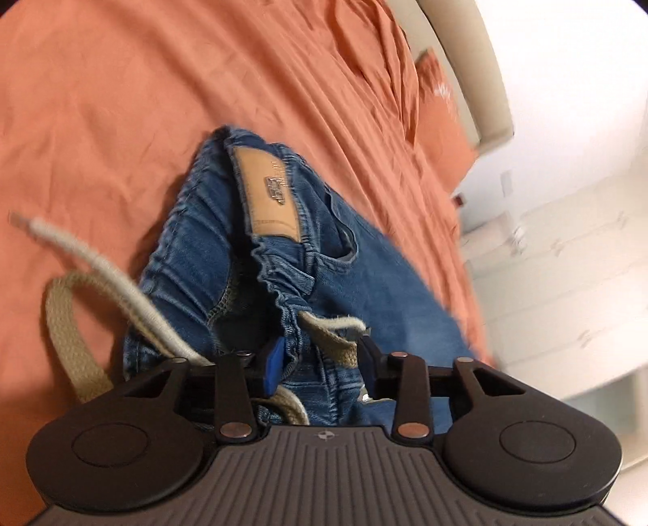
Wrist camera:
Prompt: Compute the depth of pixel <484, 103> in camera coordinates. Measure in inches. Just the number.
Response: 46.8

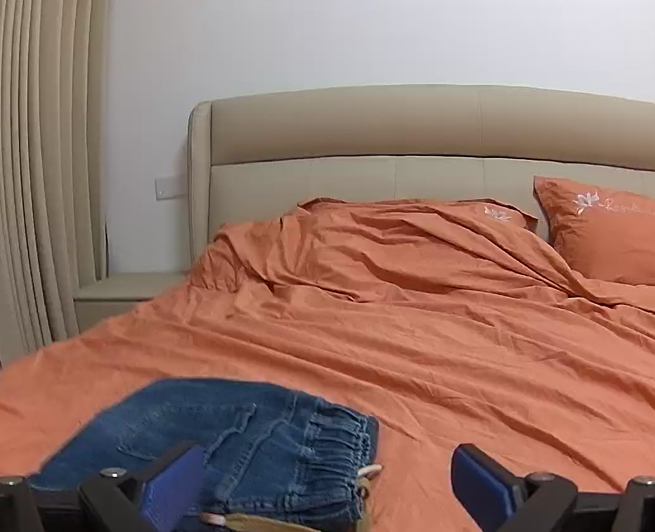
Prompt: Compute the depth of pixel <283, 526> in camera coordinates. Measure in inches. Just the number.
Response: 12.9

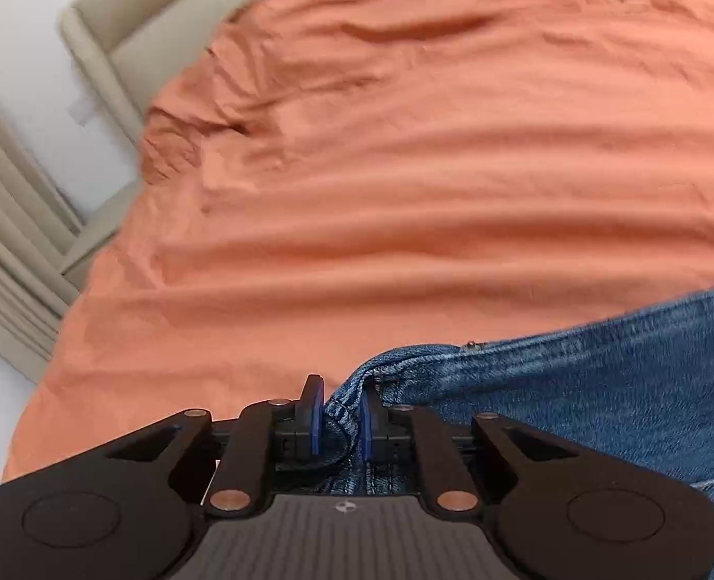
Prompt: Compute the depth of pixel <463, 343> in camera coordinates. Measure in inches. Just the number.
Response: 7.2

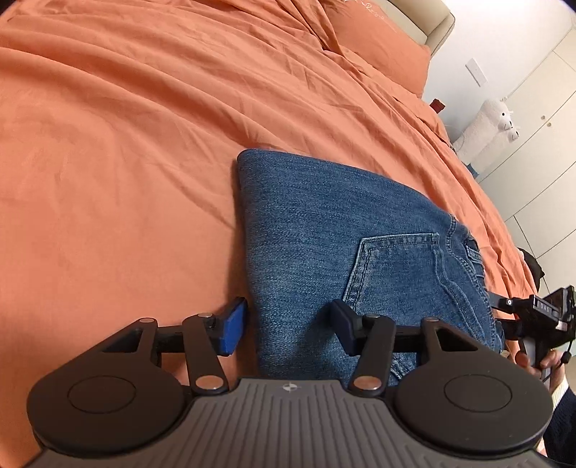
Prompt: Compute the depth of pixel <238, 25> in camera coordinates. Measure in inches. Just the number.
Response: 15.2

